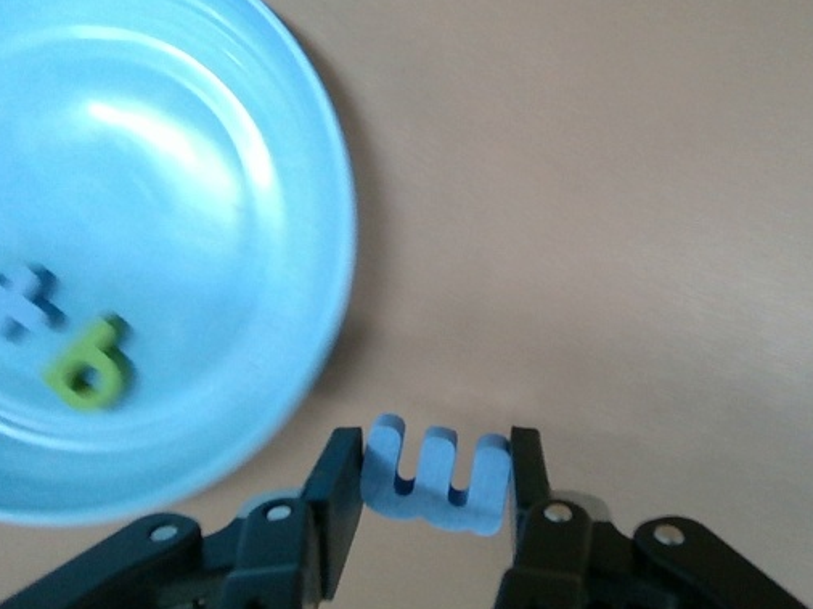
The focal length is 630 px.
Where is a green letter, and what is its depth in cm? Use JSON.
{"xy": [87, 363], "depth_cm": 21.8}
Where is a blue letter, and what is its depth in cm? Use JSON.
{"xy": [434, 466], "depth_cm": 15.1}
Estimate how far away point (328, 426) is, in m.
0.23
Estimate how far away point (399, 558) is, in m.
0.23
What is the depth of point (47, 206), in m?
0.22
